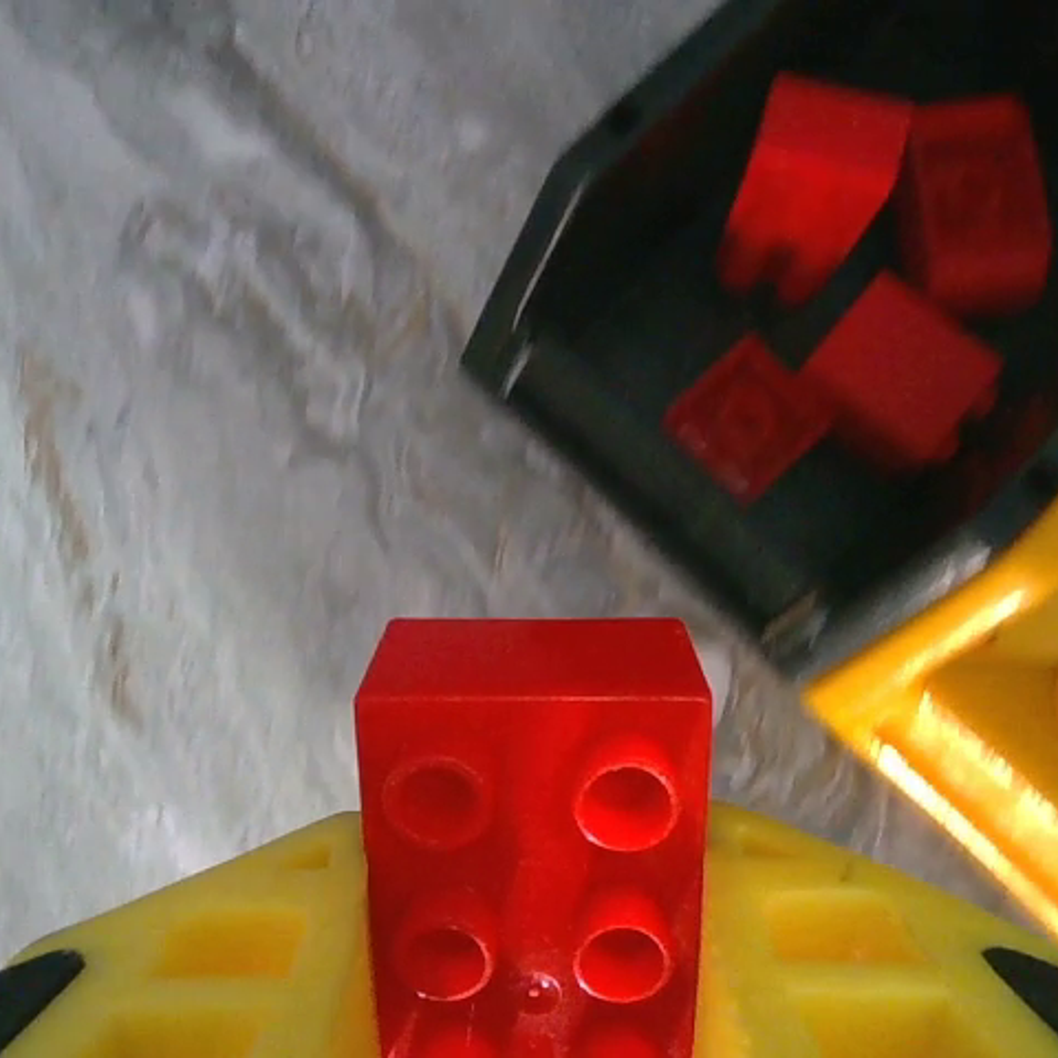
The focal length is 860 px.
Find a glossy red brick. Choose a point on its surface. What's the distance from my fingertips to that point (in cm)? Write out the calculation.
Where the fingertips would meet: at (530, 856), depth ≈ 9.3 cm
Glossy red brick: at (534, 750), depth ≈ 7.4 cm
Forward = object depth - fingertip depth = 7.4 - 9.3 = -1.9 cm
Right of the fingertips ≈ 0.0 cm
Down from the fingertips ≈ -1.6 cm
Straight-line distance = √(forward² + right² + down²) = √((-1.9)² + 0.0² + (-1.6)²) = 2.5 cm
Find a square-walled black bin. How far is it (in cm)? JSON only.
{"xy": [609, 314], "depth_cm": 25.4}
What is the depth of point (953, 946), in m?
0.062
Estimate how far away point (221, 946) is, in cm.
7.1
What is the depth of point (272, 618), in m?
0.252
